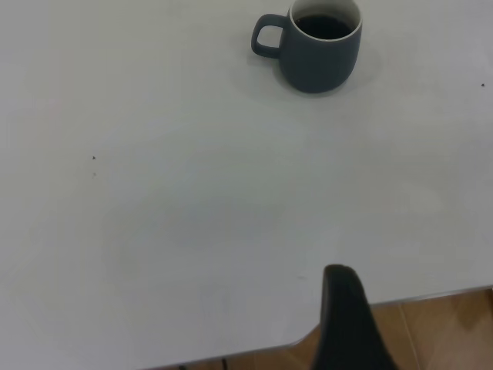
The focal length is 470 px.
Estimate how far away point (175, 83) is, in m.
0.585
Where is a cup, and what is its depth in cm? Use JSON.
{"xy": [320, 58], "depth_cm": 52.0}
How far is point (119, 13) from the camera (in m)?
0.635
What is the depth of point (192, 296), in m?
0.468
